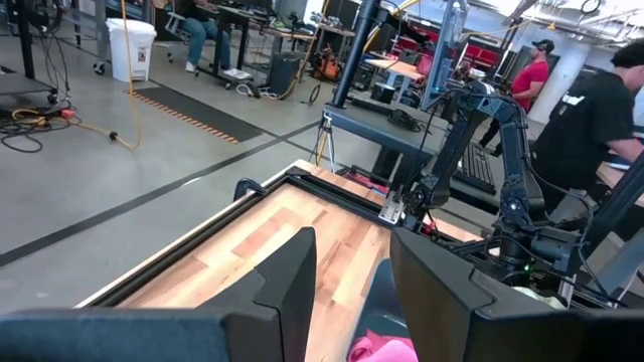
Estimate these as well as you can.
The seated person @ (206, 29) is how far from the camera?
Somewhere near 435.5 centimeters.
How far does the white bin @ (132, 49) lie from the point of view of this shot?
I'd say 354.7 centimeters.
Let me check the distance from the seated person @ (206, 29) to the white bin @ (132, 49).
About 113.7 centimeters apart.
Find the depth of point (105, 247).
Somewhere near 165.8 centimeters.
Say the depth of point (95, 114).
That's 286.9 centimeters.
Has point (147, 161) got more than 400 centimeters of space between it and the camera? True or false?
False
